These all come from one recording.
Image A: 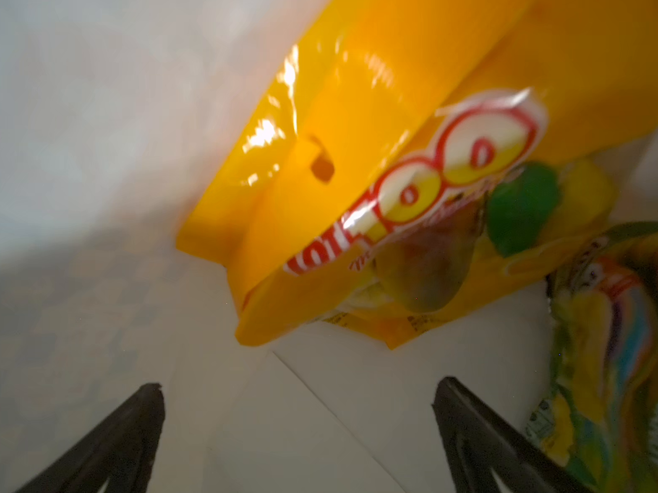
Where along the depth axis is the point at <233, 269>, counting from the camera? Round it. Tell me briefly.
Depth: 10 cm.
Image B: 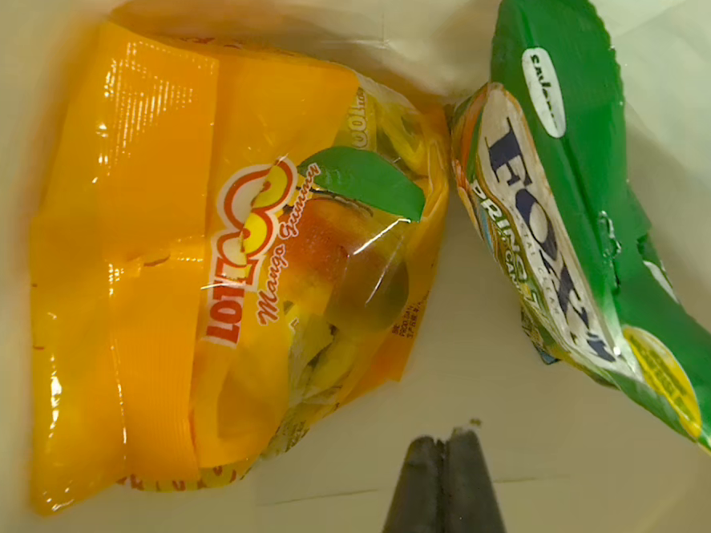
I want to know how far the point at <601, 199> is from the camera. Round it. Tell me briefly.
Close to 13 cm.
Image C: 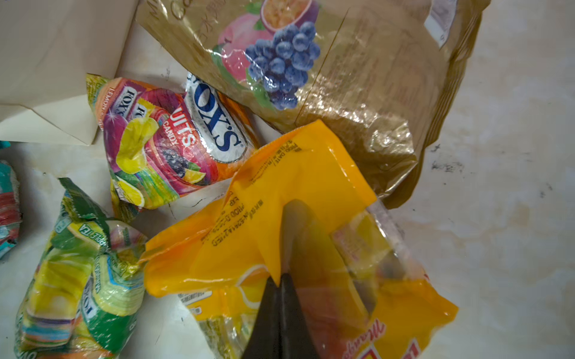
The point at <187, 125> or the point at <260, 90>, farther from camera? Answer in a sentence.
The farther one is the point at <187, 125>.
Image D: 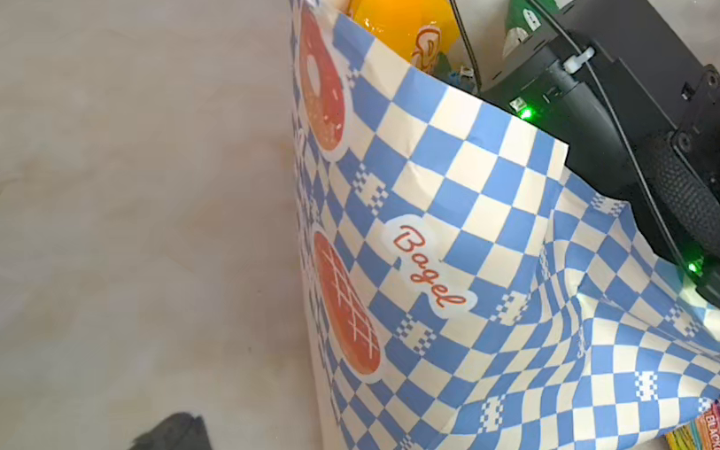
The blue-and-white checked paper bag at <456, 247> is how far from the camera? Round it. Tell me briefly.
About 14 cm.
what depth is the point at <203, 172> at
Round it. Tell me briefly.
Maybe 45 cm.
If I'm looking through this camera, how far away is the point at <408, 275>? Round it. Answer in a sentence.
The point at <408, 275> sits about 16 cm away.
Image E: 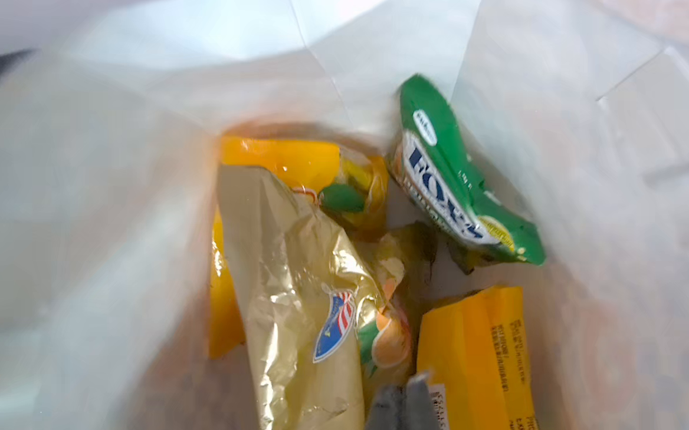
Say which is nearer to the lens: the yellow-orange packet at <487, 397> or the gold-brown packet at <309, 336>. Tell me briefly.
Going with the gold-brown packet.
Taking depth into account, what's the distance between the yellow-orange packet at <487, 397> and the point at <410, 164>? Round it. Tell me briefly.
Close to 13 cm.
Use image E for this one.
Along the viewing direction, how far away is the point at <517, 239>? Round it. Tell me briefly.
23 cm from the camera.
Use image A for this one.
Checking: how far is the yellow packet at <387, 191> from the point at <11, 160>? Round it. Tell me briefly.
~9 cm
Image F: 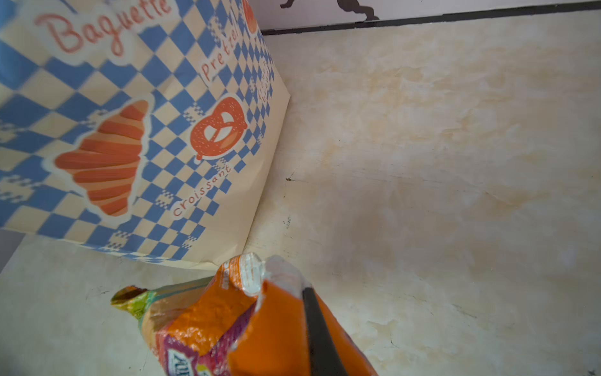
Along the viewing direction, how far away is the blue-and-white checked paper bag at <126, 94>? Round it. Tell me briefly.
About 11 cm from the camera.
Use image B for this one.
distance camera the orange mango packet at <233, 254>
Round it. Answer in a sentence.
The orange mango packet at <233, 254> sits about 16 cm away.
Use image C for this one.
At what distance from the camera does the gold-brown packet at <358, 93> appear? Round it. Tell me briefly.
About 13 cm.
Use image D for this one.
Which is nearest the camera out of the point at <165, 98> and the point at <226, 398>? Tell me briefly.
Should be the point at <226, 398>.
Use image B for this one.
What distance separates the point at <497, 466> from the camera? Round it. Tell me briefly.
Around 27 cm.
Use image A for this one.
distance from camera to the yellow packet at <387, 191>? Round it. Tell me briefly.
Around 7 cm.
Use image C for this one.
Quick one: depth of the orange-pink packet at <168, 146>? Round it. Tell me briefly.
16 cm, roughly.
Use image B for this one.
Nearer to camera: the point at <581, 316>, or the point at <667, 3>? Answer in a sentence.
It's the point at <667, 3>.
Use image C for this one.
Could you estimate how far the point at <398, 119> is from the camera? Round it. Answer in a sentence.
It's 13 cm away.
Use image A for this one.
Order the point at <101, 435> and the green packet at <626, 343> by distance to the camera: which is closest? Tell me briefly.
The point at <101, 435>, it seems.
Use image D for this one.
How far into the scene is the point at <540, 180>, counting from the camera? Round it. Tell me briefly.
Approximately 14 cm.
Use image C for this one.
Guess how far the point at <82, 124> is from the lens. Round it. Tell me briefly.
About 20 cm.
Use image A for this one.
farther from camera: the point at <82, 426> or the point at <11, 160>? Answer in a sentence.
The point at <82, 426> is deeper.
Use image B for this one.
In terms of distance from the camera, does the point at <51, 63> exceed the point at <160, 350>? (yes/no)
no
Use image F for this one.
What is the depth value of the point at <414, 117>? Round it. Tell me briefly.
About 30 cm from the camera.
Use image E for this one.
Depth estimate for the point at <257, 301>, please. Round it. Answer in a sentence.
That's 16 cm.
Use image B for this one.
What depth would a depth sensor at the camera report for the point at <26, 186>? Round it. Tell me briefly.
Maybe 14 cm.
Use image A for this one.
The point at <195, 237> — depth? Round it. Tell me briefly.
Maybe 10 cm.
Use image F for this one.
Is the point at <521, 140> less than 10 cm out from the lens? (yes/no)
no
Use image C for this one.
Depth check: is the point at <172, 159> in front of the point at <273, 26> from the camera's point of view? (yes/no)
no
